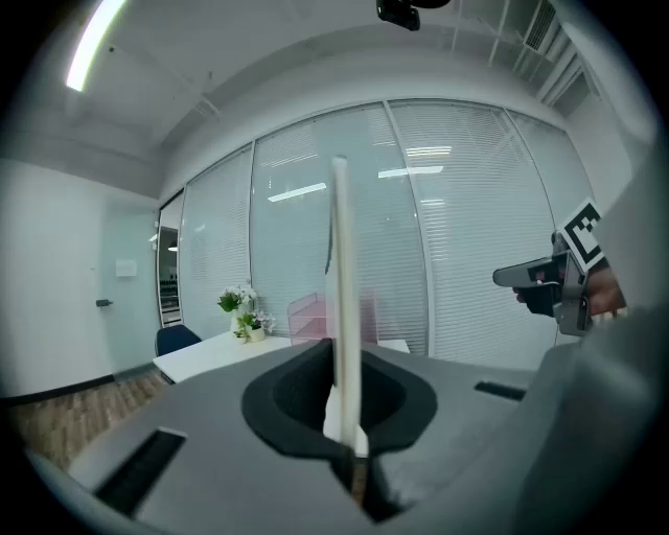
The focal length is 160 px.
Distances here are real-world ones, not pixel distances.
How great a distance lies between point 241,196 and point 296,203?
51.6 cm

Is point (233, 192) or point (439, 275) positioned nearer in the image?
point (439, 275)

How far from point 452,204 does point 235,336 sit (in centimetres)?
143.4

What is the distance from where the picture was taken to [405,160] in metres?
0.78

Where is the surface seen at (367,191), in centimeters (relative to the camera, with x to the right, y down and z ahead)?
(18.5, -42.3, 83.9)

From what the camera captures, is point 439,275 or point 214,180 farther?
point 214,180

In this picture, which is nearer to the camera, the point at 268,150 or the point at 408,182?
the point at 408,182

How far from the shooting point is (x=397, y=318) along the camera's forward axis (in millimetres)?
771

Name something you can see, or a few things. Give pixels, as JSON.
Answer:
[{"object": "notebook", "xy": [340, 304]}]

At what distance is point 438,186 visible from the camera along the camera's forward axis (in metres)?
0.73

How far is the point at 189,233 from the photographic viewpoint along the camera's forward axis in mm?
1246

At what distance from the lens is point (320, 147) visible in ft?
3.03

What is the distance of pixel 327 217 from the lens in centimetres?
88.5

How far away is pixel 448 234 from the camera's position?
0.71 metres

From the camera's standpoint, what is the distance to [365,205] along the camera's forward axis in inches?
32.99

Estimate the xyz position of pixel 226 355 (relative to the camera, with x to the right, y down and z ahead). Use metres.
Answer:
(-0.549, 0.456, 0.642)

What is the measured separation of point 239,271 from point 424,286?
1.18 meters

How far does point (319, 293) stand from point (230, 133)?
188.0 centimetres
